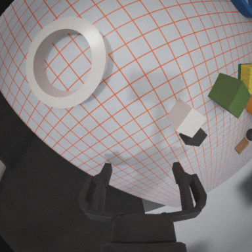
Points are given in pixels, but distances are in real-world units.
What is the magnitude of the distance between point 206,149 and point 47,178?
56.6 centimetres

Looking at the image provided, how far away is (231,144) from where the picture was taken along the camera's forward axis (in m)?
0.236

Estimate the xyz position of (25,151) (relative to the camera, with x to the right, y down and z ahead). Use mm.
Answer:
(-412, 98, 316)

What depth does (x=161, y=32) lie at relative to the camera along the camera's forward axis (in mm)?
95

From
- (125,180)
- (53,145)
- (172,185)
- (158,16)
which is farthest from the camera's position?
(172,185)

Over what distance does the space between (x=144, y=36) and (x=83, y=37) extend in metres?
0.072

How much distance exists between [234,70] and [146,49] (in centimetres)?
17.1

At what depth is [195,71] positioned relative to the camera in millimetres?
123

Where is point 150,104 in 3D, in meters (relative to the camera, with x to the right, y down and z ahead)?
(0.033, -0.031, 0.150)

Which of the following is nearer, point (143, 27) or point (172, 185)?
point (143, 27)

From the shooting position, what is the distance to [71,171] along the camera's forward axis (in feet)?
1.591

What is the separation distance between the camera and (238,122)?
18.5cm

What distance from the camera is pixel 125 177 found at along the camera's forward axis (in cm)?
25.0

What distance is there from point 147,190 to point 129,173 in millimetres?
134

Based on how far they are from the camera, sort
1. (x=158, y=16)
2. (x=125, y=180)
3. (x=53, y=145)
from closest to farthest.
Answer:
(x=158, y=16) < (x=53, y=145) < (x=125, y=180)

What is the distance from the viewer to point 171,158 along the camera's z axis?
224mm

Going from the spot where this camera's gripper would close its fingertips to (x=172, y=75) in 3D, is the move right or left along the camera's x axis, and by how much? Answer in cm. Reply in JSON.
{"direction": "right", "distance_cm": 3.8}

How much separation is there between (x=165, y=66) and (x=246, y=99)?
0.465 feet

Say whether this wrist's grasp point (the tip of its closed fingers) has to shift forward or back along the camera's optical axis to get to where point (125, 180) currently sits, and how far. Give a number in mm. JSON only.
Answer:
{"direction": "forward", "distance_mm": 110}

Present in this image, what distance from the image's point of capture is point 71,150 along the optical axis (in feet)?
0.619

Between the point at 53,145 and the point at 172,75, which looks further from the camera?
the point at 53,145

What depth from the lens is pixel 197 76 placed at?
12.7 centimetres

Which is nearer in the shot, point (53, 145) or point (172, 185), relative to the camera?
point (53, 145)

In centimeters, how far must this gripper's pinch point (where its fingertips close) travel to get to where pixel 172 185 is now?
25.9

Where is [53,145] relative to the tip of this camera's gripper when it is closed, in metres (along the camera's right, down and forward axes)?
(-0.161, -0.023, 0.030)

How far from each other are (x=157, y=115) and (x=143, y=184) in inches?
8.68

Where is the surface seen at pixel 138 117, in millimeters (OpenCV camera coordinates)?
(18, -13, 160)
